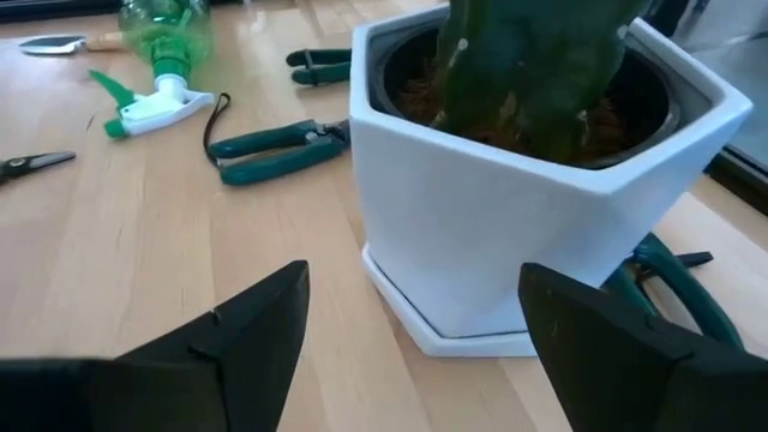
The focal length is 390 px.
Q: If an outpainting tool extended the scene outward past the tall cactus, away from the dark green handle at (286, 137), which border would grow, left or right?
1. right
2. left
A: 1
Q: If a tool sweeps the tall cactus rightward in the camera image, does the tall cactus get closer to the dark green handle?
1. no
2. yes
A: 1
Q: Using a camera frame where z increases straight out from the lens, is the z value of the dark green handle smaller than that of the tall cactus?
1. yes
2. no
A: 2
